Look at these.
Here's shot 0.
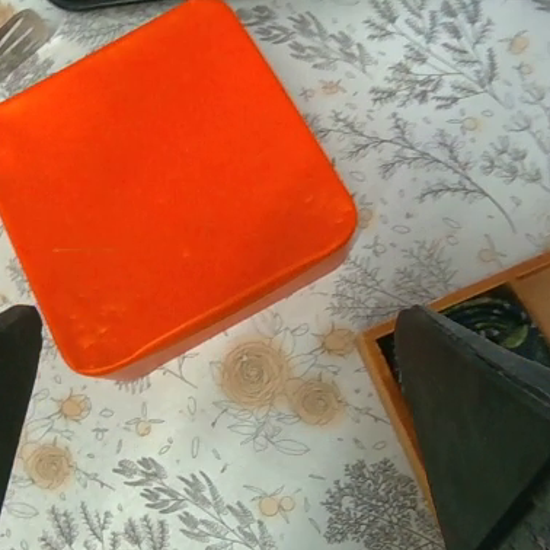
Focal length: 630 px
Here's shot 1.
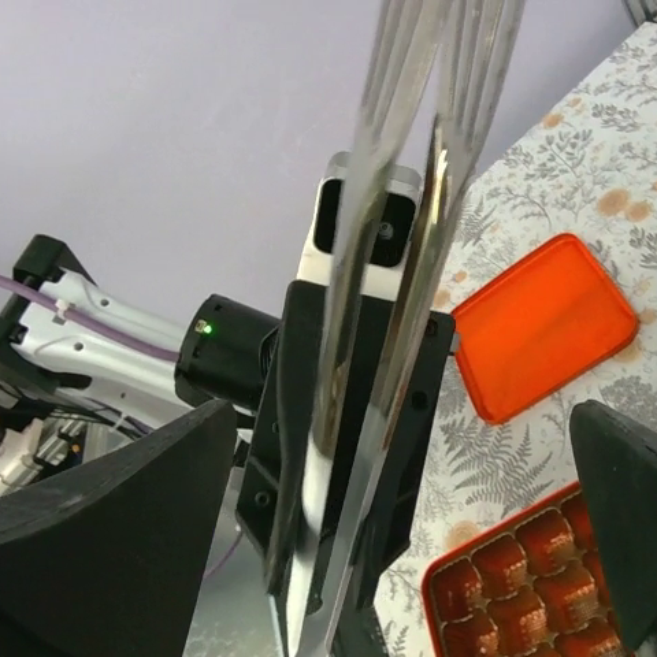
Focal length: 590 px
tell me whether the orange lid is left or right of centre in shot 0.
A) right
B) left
B) left
